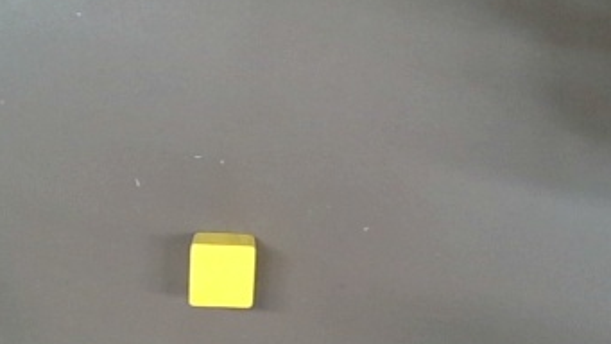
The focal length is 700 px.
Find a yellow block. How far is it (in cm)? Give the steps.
Position in the image: (223, 258)
Opposite edges: (222, 233), (222, 307)
Size in the image = 307 - 233 = 74 px
True size ≈ 5.7 cm
Distance from the camera = focal length · true size / size in the image = 700 · 5.7 / 74 = 53.9 cm
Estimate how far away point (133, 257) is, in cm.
58.3
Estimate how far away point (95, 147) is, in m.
0.57
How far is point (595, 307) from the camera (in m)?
0.58
